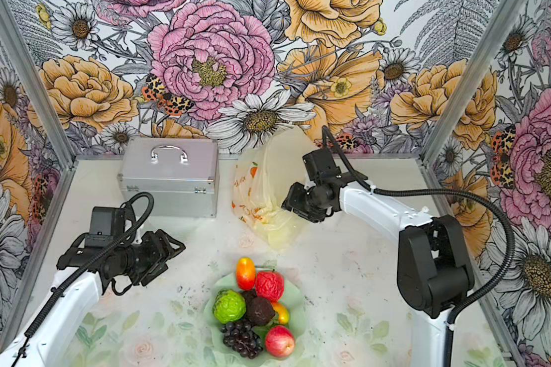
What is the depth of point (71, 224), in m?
1.082
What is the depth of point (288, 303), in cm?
88.0
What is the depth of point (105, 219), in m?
0.658
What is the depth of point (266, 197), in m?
1.031
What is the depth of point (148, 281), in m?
0.782
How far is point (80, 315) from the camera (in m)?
0.532
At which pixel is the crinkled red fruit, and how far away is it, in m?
(269, 284), 0.851 m
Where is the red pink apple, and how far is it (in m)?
(278, 338), 0.765 m
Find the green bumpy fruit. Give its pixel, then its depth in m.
(228, 305), 0.807 m
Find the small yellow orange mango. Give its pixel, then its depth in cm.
(282, 314), 84.4 cm
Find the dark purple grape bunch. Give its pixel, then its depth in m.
(240, 336), 0.798 m
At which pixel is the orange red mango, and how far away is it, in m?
(246, 266), 0.870 m
